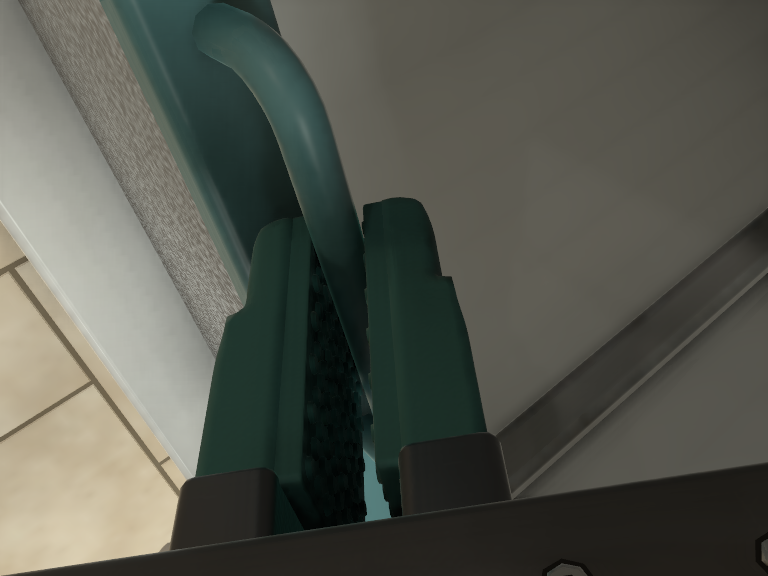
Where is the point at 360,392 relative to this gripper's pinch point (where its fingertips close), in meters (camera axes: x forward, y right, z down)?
(0.001, 0.000, 0.020)

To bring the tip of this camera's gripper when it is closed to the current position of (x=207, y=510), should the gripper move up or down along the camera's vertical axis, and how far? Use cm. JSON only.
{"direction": "down", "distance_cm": 2.5}

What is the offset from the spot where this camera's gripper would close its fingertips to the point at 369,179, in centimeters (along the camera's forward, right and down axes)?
(29.5, -0.5, -6.6)

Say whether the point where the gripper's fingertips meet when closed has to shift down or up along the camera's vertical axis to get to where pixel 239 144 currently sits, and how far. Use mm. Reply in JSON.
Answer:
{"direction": "up", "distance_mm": 23}

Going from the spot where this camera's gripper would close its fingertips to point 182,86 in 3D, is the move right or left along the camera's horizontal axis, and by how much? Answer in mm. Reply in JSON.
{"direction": "left", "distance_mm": 26}

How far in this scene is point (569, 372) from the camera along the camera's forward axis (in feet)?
1.401

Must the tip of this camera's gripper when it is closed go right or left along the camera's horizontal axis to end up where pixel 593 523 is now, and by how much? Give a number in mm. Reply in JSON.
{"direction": "right", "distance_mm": 23}

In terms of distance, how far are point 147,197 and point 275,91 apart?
0.139m

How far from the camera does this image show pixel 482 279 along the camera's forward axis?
442mm

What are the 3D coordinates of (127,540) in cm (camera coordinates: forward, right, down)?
(89.0, -32.5, 32.0)

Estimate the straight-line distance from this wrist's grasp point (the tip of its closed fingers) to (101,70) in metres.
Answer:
0.090

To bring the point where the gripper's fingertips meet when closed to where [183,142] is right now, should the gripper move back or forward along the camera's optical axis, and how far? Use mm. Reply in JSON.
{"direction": "back", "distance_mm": 21}

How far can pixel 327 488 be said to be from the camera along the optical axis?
93 millimetres

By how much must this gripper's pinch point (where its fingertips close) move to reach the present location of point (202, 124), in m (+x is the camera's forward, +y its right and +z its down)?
(-0.022, -0.024, -0.025)

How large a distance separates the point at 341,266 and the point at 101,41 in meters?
0.084

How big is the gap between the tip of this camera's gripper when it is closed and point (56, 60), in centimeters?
14.4

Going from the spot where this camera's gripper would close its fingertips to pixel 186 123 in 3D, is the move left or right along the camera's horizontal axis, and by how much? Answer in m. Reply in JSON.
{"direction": "left", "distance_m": 0.026}

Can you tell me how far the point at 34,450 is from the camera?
748 millimetres

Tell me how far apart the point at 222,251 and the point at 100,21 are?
5.6 cm

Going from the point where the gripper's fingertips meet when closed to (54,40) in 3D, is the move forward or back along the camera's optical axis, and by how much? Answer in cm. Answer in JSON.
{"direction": "forward", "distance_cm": 6.6}
